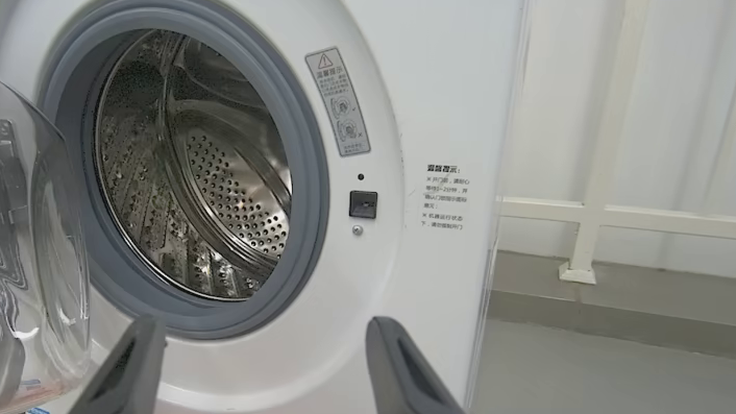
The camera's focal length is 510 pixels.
Query: The surface at x=325, y=265 to the white railing at pixel x=617, y=87, how far? Use a full sentence.
Result: From the surface at x=325, y=265 to the white railing at pixel x=617, y=87 it is 38.3 in.
Query: What's the 3D distance the surface at x=396, y=346 to the surface at x=480, y=116? Use a full sentence.
Result: Between the surface at x=396, y=346 and the surface at x=480, y=116, the distance is 12.1 in.
Query: Which is the far one, the surface at x=152, y=119 or the white railing at pixel x=617, y=87? Use a full sentence.
Result: As for the surface at x=152, y=119 and the white railing at pixel x=617, y=87, the farther away is the white railing at pixel x=617, y=87.
